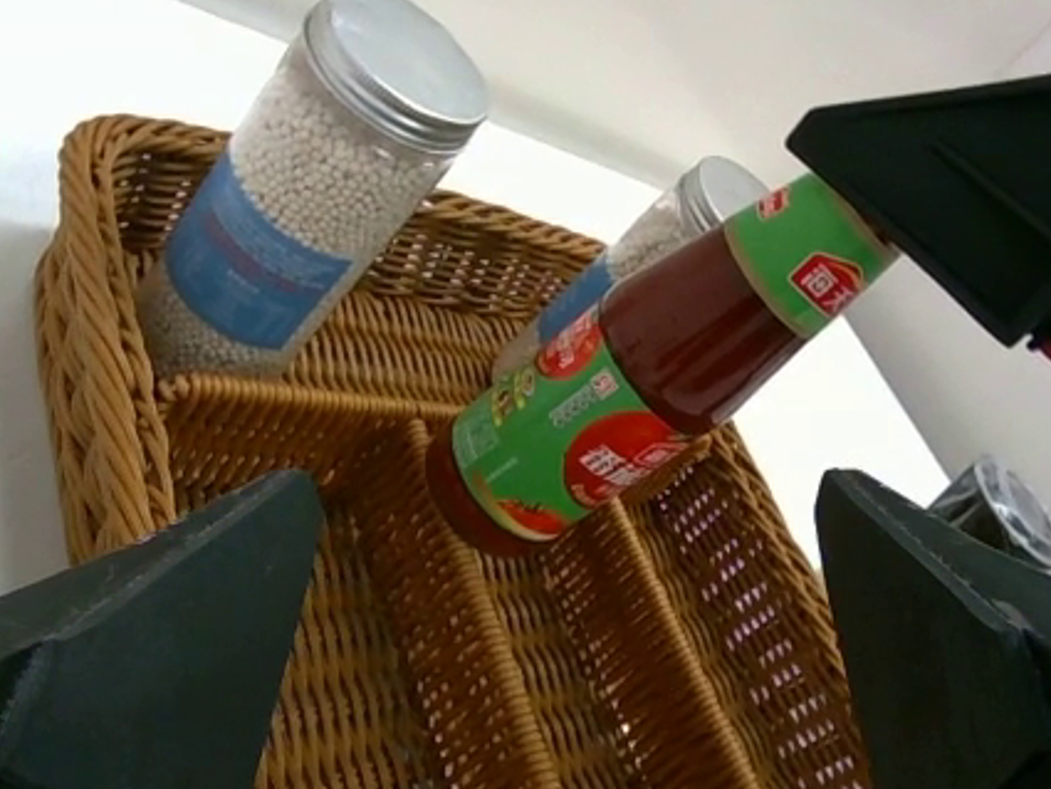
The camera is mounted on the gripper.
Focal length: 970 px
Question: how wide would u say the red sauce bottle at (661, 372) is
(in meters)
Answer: 0.05 meters

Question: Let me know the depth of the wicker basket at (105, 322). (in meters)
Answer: 0.28 meters

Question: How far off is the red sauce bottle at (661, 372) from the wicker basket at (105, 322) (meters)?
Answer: 0.16 meters

